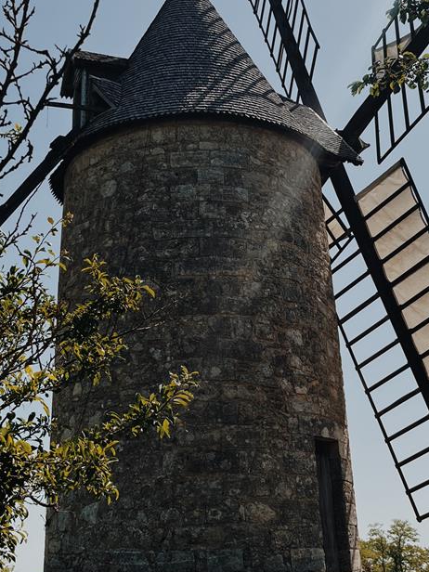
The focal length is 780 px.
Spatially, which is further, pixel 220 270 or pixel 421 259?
pixel 421 259

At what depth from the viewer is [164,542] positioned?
8.26 metres

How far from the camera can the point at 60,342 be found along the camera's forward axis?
4980 mm

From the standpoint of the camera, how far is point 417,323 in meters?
12.3

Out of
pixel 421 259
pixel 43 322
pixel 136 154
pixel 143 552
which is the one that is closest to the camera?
pixel 43 322

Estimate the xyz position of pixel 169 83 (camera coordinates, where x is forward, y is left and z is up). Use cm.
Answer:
(1054, 62, 281)

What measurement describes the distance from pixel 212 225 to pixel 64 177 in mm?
3164

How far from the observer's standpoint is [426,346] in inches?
478

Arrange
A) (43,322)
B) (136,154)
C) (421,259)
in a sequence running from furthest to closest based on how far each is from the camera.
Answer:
(421,259)
(136,154)
(43,322)

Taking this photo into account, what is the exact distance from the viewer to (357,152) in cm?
1284

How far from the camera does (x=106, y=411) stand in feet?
29.4

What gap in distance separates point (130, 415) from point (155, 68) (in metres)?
7.29

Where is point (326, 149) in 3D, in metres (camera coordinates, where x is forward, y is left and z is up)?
(11.10, -1.61, 1.97)

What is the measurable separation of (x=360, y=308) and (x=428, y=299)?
4.46 ft

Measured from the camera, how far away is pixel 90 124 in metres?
10.5

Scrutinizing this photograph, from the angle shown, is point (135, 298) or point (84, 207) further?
point (84, 207)

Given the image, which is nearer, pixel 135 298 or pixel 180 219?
pixel 135 298

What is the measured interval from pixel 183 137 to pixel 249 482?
14.2 ft

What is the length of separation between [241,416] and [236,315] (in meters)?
1.18

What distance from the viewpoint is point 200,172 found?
976cm

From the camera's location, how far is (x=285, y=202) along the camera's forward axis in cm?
1019

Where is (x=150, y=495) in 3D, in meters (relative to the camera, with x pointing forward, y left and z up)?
(8.42, 0.68, -2.21)

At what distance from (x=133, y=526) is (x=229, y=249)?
334 cm
